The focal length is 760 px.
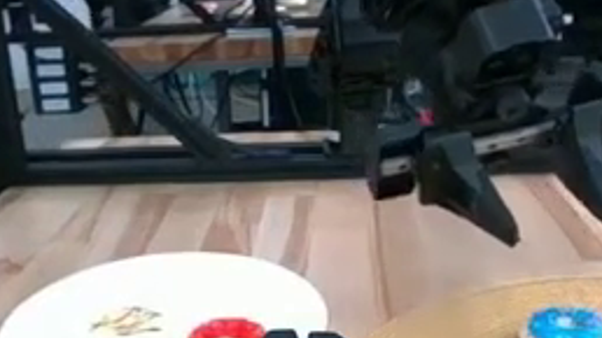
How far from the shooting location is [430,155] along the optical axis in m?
0.485

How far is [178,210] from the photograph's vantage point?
0.695 meters

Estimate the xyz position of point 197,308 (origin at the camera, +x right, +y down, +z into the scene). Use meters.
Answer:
(-0.065, 0.088, 0.467)

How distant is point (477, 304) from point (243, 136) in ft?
1.413

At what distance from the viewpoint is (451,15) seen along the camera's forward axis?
1.748 feet

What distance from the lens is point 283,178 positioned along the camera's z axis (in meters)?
0.775

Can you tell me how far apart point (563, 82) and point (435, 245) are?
0.155 m

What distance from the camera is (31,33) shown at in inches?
31.25

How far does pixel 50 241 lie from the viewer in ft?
2.083

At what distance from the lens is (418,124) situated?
493 millimetres

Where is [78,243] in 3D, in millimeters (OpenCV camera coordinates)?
(-189, 63, 627)

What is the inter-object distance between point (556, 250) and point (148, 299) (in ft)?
0.998

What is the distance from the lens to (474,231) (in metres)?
0.617

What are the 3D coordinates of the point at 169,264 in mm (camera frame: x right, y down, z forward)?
(-92, 67, 521)

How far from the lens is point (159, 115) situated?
0.781 meters

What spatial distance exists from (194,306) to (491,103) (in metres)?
0.230

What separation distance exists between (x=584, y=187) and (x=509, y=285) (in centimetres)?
8.5

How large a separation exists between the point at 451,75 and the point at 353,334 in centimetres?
18.4
